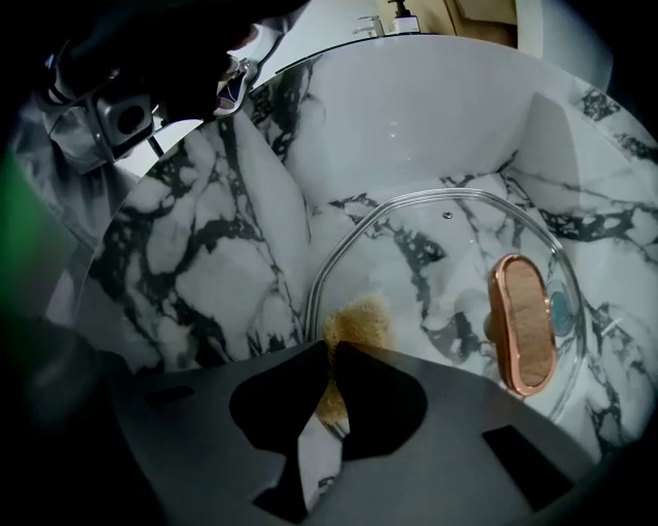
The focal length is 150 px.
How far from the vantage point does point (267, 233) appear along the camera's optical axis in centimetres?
12.1

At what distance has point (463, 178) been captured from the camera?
0.16 metres

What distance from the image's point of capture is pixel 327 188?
0.644 feet

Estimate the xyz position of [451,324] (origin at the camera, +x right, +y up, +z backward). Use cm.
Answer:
(10.3, -5.1, -11.0)

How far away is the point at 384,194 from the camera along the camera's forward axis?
192 millimetres

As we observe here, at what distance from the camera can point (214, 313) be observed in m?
0.07

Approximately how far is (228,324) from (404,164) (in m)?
0.23

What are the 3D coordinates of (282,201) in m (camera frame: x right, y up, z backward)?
(-0.052, 0.066, -0.150)

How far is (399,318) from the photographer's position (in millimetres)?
129

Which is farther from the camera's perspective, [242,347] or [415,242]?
[415,242]

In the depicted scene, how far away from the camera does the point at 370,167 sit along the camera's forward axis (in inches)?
6.62

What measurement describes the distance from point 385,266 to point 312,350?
0.345 feet

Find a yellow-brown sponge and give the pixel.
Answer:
[360,322]

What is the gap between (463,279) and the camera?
12.0cm

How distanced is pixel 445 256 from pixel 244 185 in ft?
0.62

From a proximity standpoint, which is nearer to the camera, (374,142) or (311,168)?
(374,142)

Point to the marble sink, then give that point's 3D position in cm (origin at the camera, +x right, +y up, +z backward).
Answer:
[207,237], at (-6.8, 1.5, -7.0)

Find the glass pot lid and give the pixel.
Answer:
(442, 258)

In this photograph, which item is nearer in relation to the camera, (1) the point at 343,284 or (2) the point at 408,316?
(2) the point at 408,316

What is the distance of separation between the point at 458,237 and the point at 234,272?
20.1cm
